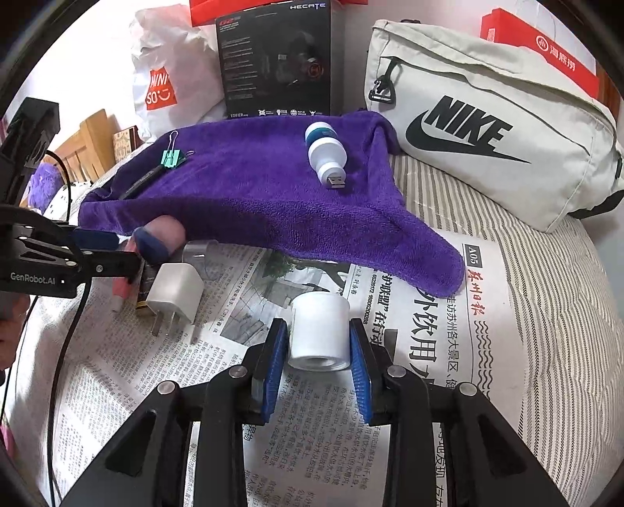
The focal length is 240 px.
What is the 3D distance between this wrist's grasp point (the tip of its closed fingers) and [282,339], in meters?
0.032

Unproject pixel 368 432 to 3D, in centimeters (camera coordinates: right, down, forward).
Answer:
(2.4, 7.7, 8.9)

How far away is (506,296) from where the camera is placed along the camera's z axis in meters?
0.124

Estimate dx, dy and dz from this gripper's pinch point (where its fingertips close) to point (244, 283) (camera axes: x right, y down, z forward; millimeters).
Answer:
(-48, -25, 20)

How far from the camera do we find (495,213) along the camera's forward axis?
20.0 centimetres

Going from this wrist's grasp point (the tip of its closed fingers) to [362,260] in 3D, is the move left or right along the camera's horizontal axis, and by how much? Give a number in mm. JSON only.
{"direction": "right", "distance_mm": 28}

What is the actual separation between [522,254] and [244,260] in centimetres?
24.0

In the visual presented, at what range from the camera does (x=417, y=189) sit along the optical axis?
218 millimetres

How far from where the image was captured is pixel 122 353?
0.362 ft

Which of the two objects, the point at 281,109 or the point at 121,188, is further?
the point at 281,109

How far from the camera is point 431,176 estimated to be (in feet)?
0.779

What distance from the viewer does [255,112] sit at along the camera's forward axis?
369mm

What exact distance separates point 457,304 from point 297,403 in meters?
0.108

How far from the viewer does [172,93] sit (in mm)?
285

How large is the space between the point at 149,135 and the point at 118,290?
1.472ft

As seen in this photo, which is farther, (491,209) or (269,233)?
(491,209)

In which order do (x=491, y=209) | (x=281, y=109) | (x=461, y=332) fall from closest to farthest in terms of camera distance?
(x=461, y=332) → (x=491, y=209) → (x=281, y=109)

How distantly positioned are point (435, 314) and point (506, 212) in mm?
185

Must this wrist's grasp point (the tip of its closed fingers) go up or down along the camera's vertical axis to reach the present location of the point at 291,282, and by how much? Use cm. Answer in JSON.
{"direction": "up", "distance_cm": 2.6}

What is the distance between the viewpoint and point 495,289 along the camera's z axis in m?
0.129

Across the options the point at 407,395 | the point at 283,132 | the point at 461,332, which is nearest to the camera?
the point at 407,395

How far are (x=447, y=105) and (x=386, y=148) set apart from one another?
93 millimetres

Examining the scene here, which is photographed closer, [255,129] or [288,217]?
[288,217]

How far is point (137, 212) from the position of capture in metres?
0.162

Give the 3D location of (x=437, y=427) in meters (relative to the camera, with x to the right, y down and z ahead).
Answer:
(0.055, 0.075, 0.082)

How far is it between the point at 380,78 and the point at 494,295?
10.22 inches

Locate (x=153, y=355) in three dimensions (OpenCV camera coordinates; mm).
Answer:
(-99, 54, 113)
